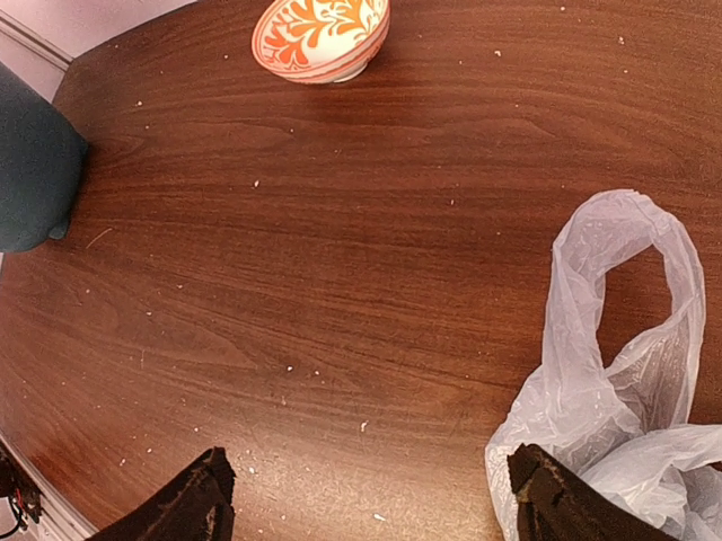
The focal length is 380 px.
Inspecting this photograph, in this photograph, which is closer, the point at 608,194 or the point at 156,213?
the point at 608,194

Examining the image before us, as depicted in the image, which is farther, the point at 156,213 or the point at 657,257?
the point at 156,213

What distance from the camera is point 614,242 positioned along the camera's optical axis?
0.154m

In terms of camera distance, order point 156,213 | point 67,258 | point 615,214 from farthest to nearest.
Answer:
1. point 67,258
2. point 156,213
3. point 615,214

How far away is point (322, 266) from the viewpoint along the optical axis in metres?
0.271

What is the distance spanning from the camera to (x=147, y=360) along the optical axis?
308mm

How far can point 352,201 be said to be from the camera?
0.895 feet

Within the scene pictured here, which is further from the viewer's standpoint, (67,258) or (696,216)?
(67,258)

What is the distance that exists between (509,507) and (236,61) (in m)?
0.446

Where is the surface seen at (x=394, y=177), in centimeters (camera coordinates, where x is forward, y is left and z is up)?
(26.6, -2.0, 6.4)

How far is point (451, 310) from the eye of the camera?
238mm

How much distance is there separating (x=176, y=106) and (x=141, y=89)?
0.101 metres

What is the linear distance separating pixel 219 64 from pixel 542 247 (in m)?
0.364

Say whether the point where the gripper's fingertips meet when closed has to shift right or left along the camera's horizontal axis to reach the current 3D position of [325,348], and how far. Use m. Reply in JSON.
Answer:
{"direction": "left", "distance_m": 0.030}

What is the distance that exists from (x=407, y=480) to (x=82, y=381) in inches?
14.40

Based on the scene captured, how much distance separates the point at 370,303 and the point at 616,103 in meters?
0.237

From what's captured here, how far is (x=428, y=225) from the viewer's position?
253 mm

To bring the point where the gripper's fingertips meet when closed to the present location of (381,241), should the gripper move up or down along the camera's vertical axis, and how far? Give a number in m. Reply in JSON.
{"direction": "up", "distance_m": 0.073}

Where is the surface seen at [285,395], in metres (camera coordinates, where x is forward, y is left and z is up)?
(0.261, 0.058, -0.091)

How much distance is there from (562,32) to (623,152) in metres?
0.120

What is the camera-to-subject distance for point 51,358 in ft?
1.202

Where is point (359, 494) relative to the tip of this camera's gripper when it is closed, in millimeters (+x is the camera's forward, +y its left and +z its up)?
(139, 7, -101)

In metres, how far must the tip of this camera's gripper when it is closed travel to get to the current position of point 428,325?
0.154

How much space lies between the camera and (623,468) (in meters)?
0.129

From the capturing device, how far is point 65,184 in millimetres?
372

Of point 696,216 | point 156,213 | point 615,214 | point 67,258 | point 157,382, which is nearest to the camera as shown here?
point 615,214

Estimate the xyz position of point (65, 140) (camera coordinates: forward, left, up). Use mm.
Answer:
(366, 385, 164)
